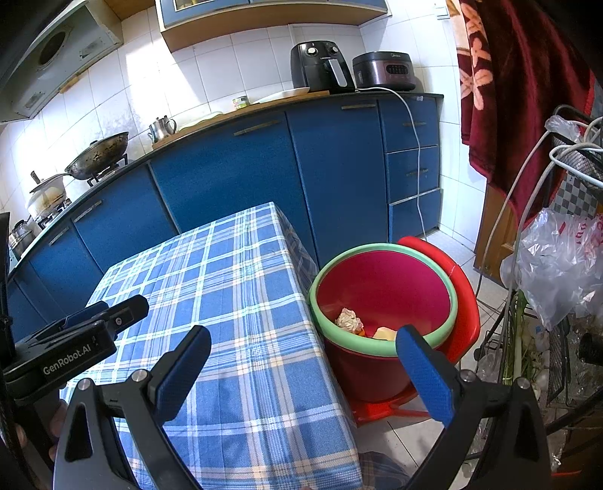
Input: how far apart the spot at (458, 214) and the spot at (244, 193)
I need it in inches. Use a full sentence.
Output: A straight line from the spot at (458, 214) to the spot at (244, 193) would be 41.8 inches long.
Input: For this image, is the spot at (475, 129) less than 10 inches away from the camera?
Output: Nope.
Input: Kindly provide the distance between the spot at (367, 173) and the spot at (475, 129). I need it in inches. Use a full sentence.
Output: The vector from the spot at (367, 173) to the spot at (475, 129) has a length of 18.7 inches.
